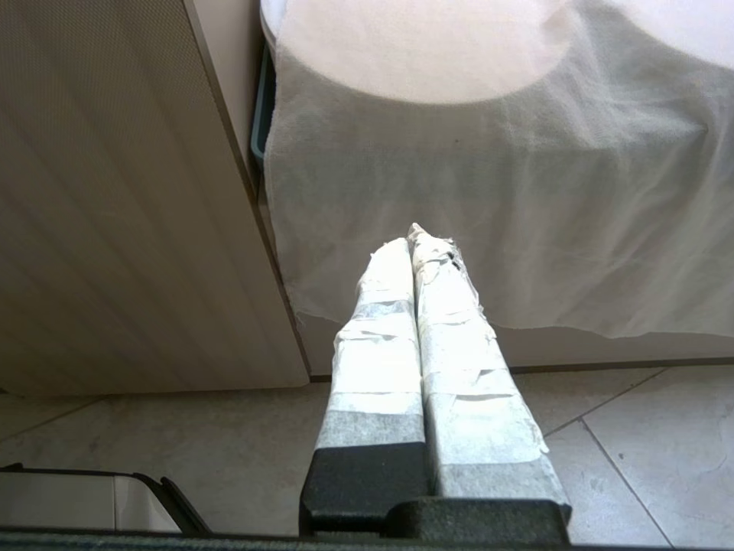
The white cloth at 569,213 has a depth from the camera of 38.8 centimeters.
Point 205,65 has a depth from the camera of 26.5 centimeters.
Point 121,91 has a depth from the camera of 27.3 centimeters.
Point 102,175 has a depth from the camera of 32.8 centimeters.
